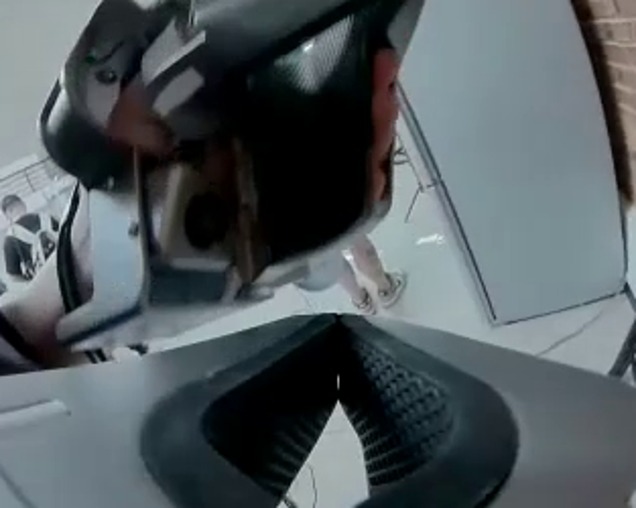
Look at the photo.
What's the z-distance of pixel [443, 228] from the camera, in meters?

Depth: 0.903 m.

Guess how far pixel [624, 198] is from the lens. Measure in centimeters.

I'd estimate 64.0 cm.

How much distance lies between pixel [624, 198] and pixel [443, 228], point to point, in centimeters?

Straight line: 54.8 cm.

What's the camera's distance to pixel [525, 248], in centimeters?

Roughly 84.6 cm from the viewpoint.

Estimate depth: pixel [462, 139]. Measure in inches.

It's 28.1 in away.

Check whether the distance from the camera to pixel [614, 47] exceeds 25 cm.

yes

